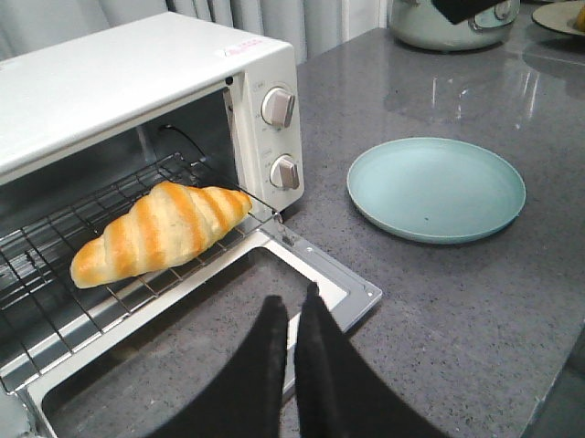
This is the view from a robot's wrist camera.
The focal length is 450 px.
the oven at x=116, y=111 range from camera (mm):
323
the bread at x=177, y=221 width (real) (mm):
62
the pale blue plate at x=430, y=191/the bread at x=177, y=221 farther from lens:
pale blue plate
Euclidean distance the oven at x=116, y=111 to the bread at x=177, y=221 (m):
0.094
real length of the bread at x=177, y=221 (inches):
5.1
